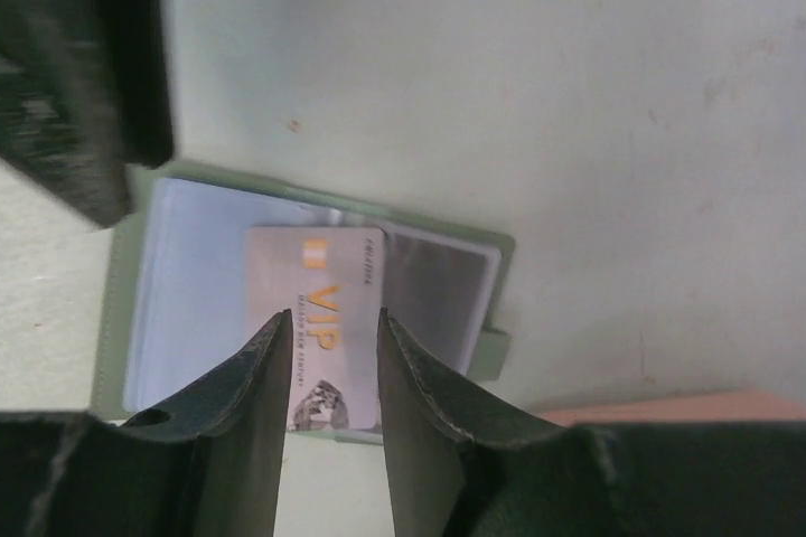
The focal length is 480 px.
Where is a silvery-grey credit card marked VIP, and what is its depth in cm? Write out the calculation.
Pixel: (314, 274)
Opposite edges: (312, 431), (315, 227)
Apparent span = √((315 − 312)² + (431 − 227)²) = 204 px
Physical span ≈ 8.9 cm
Depth = focal length × physical span / apparent span = 480 × 8.9 / 204 = 20.9 cm
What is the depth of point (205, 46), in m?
0.18
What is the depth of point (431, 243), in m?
0.20
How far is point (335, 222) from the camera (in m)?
0.20
